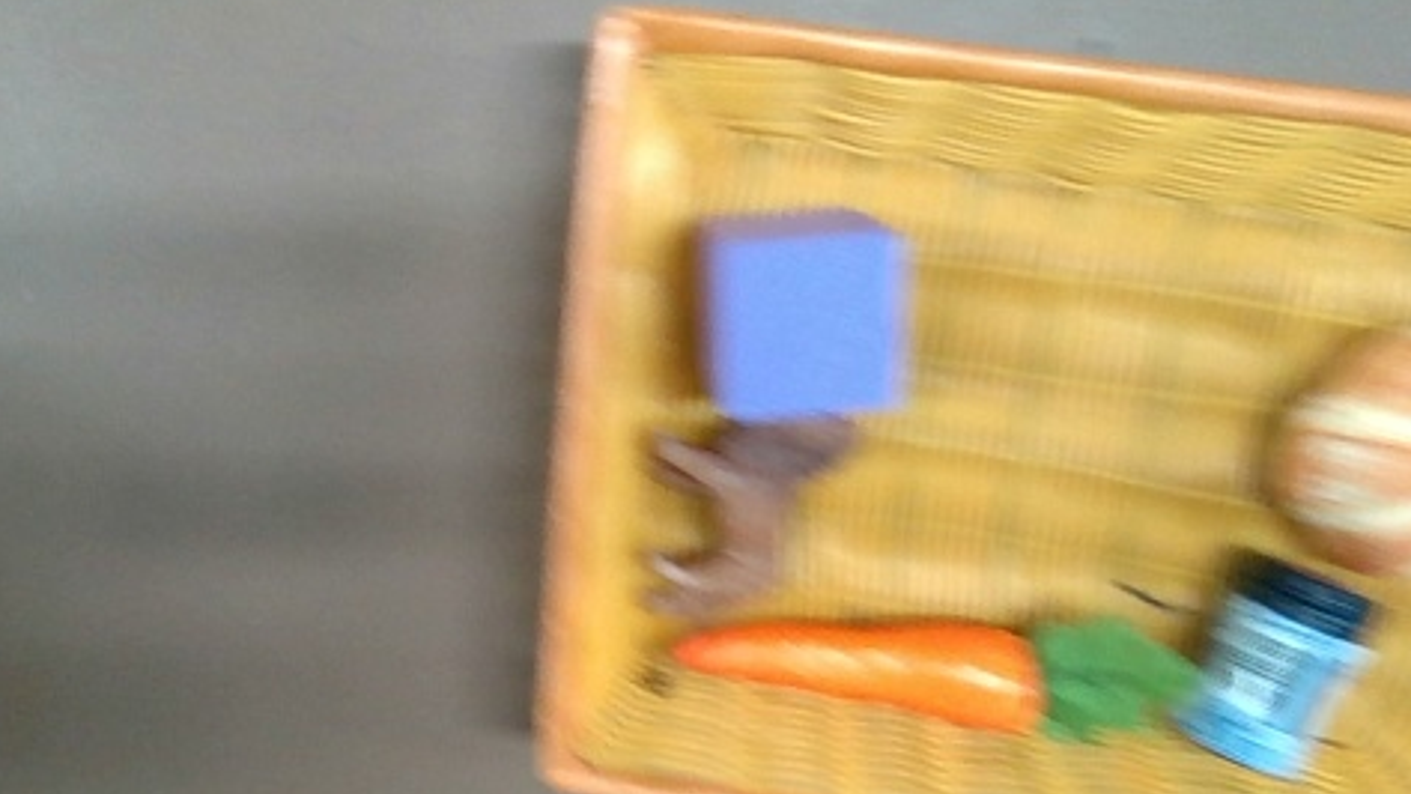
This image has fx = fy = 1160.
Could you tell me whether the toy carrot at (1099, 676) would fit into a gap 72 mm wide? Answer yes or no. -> yes
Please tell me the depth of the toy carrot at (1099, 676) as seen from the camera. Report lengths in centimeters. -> Seen from the camera, the toy carrot at (1099, 676) lies at a depth of 45.6 cm.
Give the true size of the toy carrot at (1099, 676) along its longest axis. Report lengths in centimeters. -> Along its longest axis, the toy carrot at (1099, 676) measures 17.7 cm.
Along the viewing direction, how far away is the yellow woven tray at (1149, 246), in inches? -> Looking through the camera, the yellow woven tray at (1149, 246) is about 17.2 in away.
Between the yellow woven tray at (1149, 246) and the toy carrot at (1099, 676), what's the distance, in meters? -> The distance of the yellow woven tray at (1149, 246) from the toy carrot at (1099, 676) is about 0.168 m.
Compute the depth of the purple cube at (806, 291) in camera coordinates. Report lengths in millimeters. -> The purple cube at (806, 291) is at a depth of 383 mm.
